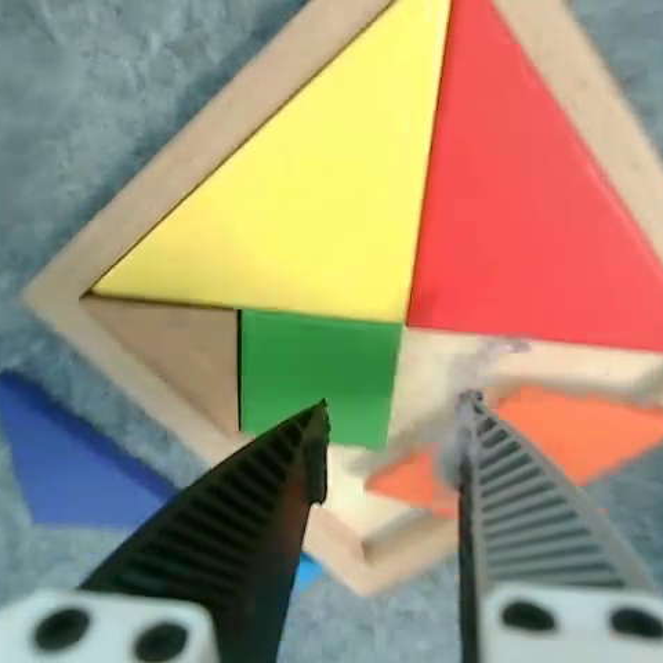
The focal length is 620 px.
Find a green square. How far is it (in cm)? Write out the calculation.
Location: (318, 375)
Endpoints: (239, 371), (393, 386)
Apparent size = √((393 − 239)² + (386 − 371)²) = 155 px
Real size ≈ 3.6 cm
Depth = focal length × real size ÷ apparent size = 620 × 3.6 ÷ 155 = 14.4 cm
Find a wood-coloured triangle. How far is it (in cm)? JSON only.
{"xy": [180, 352], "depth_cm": 14.4}
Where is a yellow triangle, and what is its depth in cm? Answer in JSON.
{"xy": [304, 207], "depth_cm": 12.6}
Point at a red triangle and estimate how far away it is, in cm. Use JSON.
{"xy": [524, 223], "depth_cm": 12.4}
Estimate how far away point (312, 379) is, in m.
0.143
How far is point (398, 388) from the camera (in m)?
0.152
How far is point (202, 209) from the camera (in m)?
0.127
